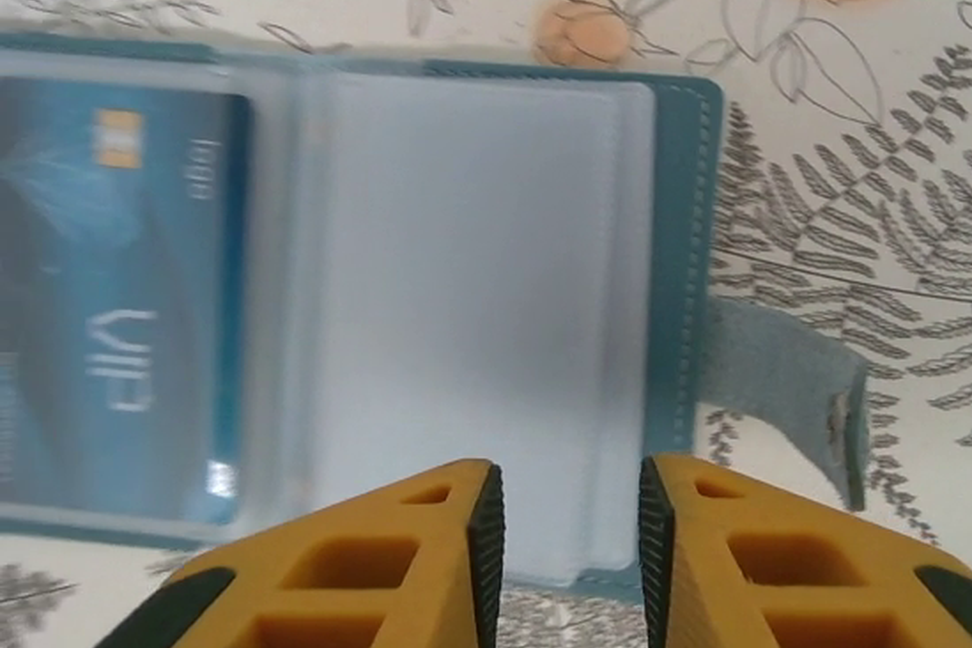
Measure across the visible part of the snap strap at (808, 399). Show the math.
Physical size ≈ 4.1 cm
Edge pixels: (707, 325), (867, 442)
Apparent size = √((867 − 707)² + (442 − 325)²) = 198 px
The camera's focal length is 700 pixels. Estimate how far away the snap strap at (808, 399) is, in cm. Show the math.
Depth = focal length × physical size ÷ apparent size = 700 × 4.1 ÷ 198 = 14.5 cm
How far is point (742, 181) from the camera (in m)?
0.14
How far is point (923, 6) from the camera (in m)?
0.14
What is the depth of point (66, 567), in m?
0.15
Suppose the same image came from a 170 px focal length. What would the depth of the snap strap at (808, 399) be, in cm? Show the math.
Depth = focal length × physical size ÷ apparent size = 170 × 4.1 ÷ 198 = 3.5 cm
